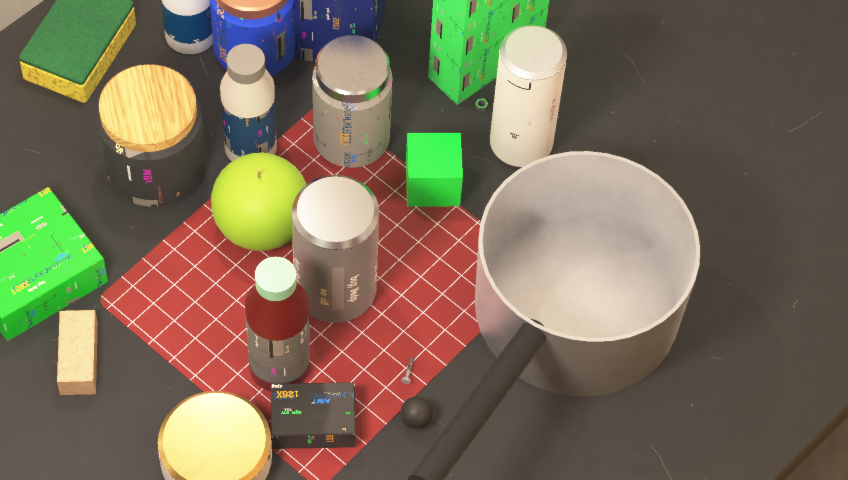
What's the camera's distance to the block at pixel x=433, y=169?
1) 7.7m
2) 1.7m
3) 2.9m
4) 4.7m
2)
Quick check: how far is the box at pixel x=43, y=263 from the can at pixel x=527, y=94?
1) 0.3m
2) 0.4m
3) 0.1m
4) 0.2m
2)
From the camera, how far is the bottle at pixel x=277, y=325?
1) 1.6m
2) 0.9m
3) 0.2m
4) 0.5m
1)
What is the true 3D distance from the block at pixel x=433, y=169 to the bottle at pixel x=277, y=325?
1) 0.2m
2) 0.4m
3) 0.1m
1)
